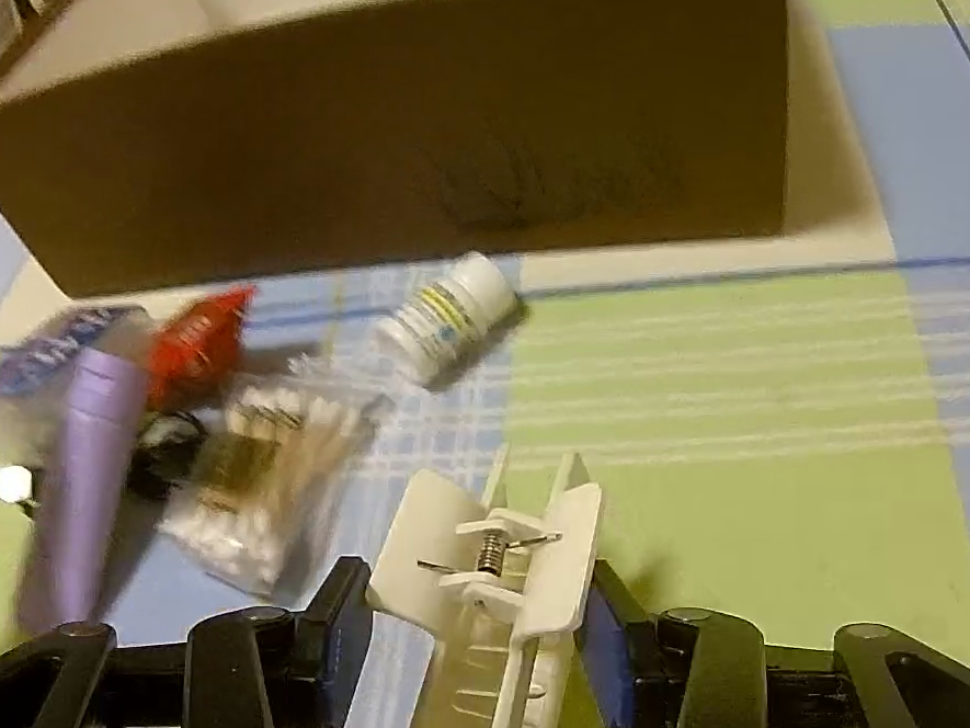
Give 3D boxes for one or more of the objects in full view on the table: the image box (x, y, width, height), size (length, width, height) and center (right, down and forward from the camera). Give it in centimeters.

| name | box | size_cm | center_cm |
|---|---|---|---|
| cotton swab pack | [160, 376, 213, 220] | [8.1, 4.9, 2.2] | [-7.5, 3.9, 27.4] |
| white pill bottle | [373, 252, 145, 134] | [5.0, 2.1, 2.2] | [-1.2, -1.5, 29.7] |

